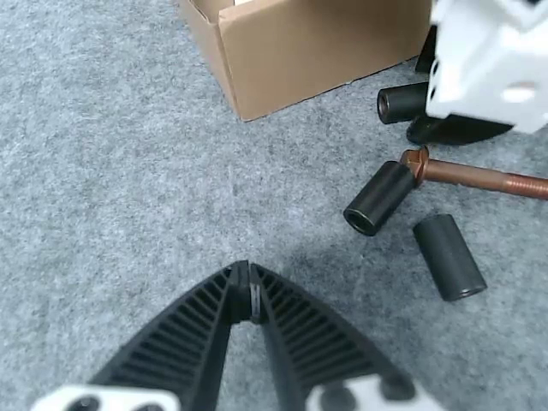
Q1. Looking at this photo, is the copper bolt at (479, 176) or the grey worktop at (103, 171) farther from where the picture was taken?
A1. The grey worktop

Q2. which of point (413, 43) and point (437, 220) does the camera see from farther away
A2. Point (413, 43)

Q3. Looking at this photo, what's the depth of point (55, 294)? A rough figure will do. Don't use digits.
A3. Eighteen centimetres

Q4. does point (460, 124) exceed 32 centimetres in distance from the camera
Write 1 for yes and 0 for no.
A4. 0

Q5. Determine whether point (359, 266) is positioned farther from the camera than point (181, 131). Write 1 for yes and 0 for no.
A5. 0

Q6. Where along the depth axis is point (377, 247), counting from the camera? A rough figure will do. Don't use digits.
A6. Eighteen centimetres

